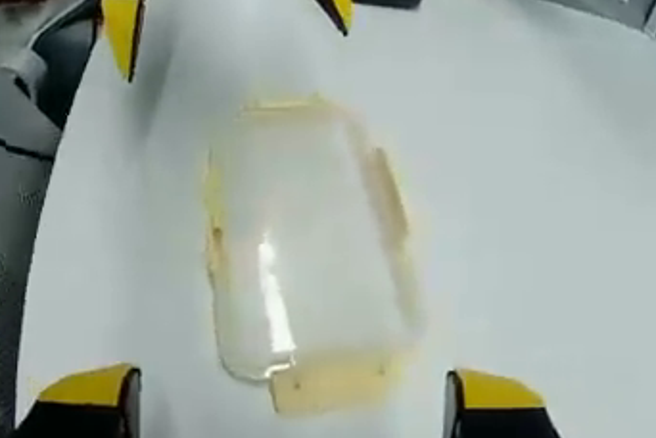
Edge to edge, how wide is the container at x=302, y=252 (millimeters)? 116
